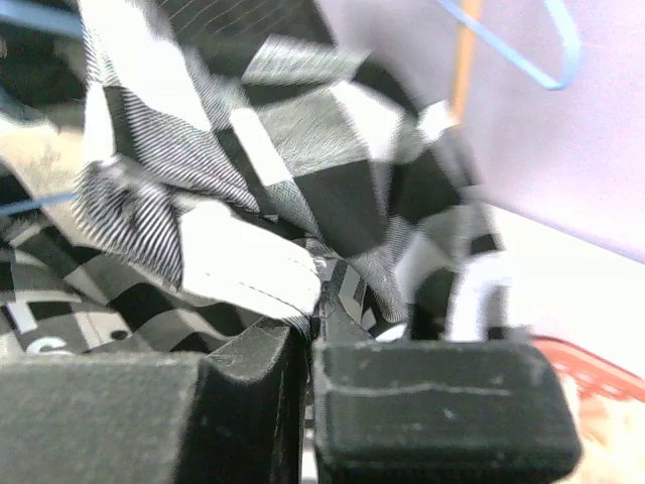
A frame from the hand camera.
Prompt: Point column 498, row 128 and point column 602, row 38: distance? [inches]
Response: Straight line: 7.0 in.

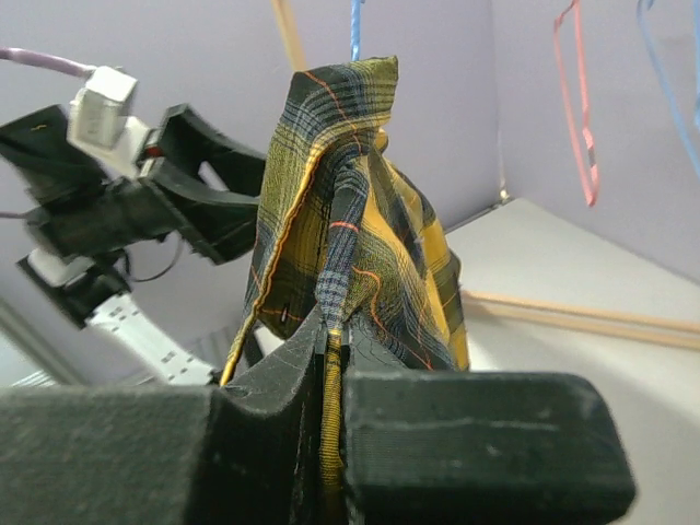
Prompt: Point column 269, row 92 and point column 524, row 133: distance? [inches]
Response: Straight line: 21.8 in.

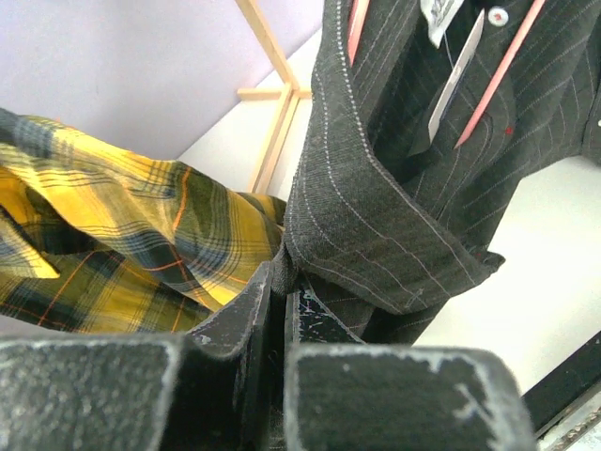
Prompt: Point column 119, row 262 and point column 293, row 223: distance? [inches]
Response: Straight line: 16.2 in.

